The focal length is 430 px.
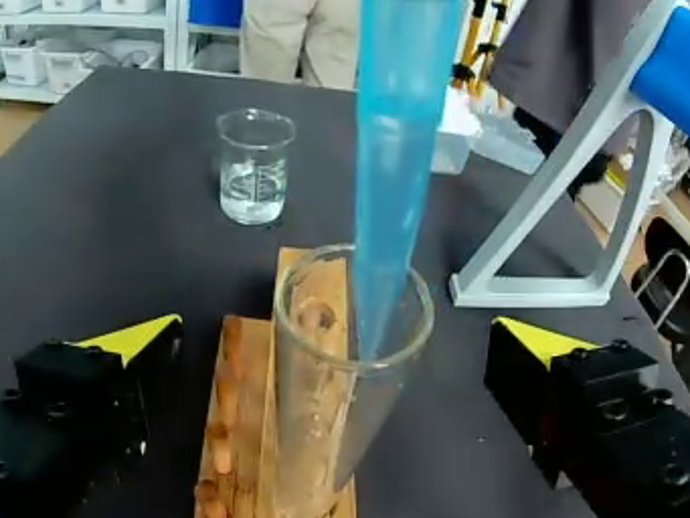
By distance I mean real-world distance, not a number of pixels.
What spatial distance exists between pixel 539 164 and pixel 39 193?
0.57m

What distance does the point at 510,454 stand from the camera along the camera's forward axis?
0.812 ft

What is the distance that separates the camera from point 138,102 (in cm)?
49.0

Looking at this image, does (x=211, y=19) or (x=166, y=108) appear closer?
(x=166, y=108)

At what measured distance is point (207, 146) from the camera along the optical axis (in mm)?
443

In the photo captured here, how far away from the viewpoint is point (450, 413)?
0.878 feet

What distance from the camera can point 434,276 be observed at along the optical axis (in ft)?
1.18

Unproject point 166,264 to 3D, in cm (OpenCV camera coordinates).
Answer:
(-13.9, 0.8, 31.6)

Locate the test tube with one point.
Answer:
(336, 409)

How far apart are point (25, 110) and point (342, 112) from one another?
2133 millimetres

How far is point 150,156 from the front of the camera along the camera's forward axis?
411 mm

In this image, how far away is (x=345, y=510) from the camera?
0.14m

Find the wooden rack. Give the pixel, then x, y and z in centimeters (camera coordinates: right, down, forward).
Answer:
(235, 512), at (-5.3, 13.2, 18.4)

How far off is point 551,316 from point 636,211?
11.7 centimetres

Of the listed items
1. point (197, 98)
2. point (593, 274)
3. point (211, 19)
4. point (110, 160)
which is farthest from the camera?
point (211, 19)

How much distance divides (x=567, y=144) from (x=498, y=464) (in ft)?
0.70

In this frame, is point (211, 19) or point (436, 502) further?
point (211, 19)

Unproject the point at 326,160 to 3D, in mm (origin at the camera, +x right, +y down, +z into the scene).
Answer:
(-20, -108, 464)

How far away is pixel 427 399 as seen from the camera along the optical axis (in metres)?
0.27
